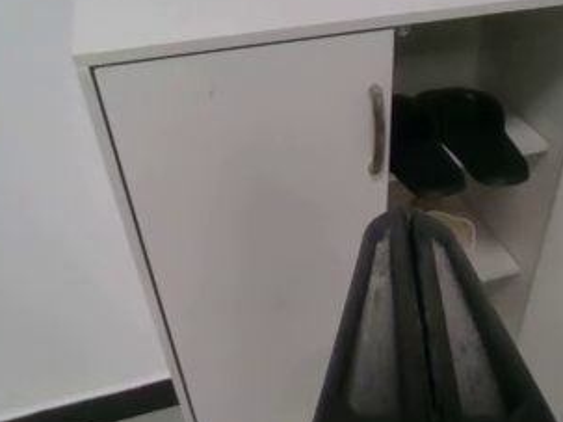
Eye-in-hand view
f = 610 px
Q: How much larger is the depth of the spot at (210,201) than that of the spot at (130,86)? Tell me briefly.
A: The gap is 0.074 m.
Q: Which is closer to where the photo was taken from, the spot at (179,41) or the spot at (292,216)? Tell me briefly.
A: The spot at (179,41) is nearer the lens.
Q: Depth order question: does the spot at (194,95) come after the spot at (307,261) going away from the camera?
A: No.
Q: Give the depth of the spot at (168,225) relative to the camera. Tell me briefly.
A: About 0.536 m.
